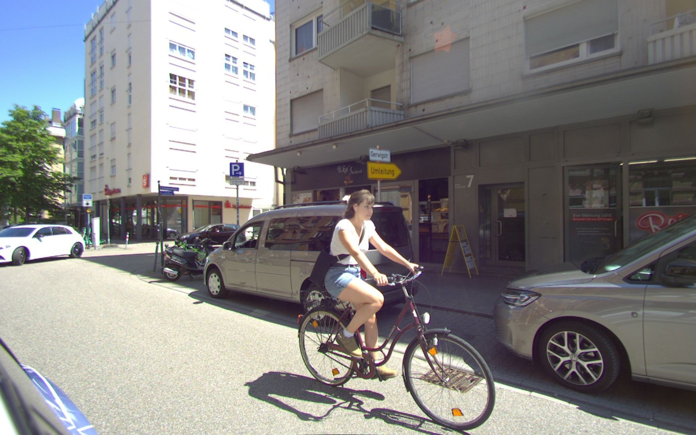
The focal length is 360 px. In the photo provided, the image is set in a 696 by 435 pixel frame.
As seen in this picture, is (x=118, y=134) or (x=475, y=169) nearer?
(x=475, y=169)

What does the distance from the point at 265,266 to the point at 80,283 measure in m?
6.10

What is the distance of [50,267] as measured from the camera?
12.5 m

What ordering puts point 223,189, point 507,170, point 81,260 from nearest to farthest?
1. point 507,170
2. point 81,260
3. point 223,189

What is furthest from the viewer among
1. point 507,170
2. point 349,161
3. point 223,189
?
point 223,189

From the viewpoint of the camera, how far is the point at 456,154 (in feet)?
31.4

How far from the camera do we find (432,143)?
9.88 metres

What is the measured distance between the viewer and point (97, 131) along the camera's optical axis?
30761 mm

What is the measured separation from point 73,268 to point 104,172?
21042mm

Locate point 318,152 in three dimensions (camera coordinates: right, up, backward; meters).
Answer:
(-0.75, 1.93, -11.18)

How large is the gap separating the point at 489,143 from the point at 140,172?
22.9 metres

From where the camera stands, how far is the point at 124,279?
32.4 ft

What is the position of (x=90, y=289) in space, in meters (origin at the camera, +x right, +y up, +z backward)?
(-5.87, -1.64, -8.40)

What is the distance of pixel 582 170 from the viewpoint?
7.71 m

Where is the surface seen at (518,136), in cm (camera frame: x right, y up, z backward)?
(418, 184, -860)

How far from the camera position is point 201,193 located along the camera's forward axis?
25.0 metres

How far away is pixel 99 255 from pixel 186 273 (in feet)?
37.4

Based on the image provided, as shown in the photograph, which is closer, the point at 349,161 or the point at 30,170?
the point at 349,161

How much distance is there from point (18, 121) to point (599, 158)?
4542 cm

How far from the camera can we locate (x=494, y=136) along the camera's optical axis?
885 centimetres

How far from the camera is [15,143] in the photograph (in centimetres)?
3339

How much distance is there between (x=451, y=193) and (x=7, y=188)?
3989 centimetres

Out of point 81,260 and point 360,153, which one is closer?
point 360,153
